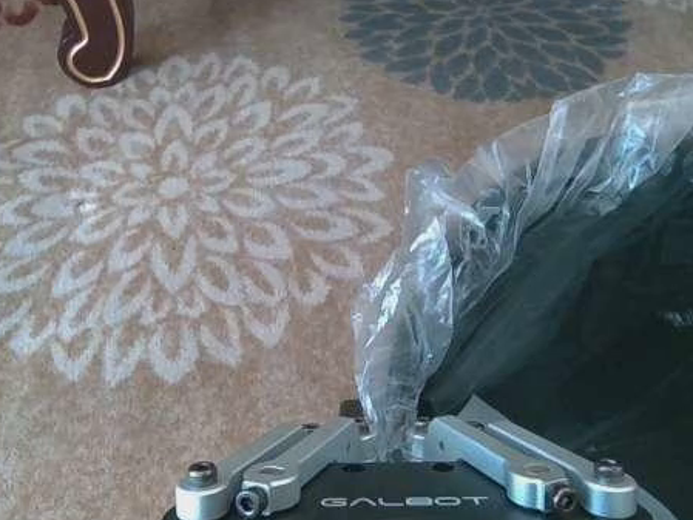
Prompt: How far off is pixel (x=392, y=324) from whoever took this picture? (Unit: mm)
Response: 172mm

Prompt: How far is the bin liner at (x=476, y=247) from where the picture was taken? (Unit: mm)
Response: 179mm

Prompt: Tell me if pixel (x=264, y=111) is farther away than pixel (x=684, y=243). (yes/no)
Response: yes

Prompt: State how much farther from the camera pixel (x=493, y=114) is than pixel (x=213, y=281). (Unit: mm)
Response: 130mm

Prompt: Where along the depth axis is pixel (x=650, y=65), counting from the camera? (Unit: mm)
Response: 736mm

